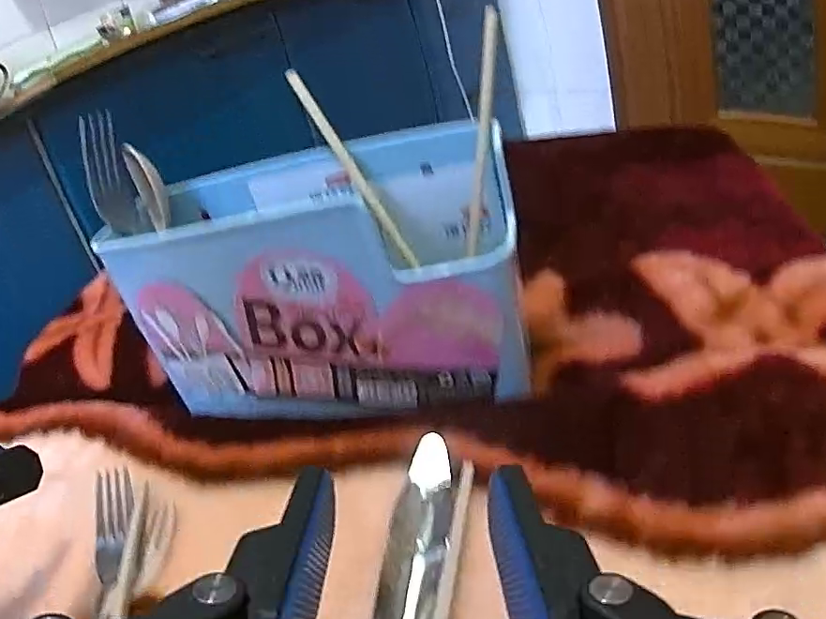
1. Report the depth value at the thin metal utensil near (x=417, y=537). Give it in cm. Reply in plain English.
The distance from the camera to the thin metal utensil near (x=417, y=537) is 19.6 cm.
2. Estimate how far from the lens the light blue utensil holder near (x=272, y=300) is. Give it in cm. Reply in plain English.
The estimated depth of the light blue utensil holder near (x=272, y=300) from the camera is 23.4 cm.
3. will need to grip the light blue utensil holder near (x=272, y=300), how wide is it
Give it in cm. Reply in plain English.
The light blue utensil holder near (x=272, y=300) measures 12.7 cm across.
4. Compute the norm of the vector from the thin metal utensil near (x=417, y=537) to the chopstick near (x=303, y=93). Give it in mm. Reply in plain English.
As the crow flies, the thin metal utensil near (x=417, y=537) to the chopstick near (x=303, y=93) is 196 mm.
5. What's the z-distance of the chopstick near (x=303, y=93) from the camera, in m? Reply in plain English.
From the lens, the chopstick near (x=303, y=93) is about 0.244 m away.
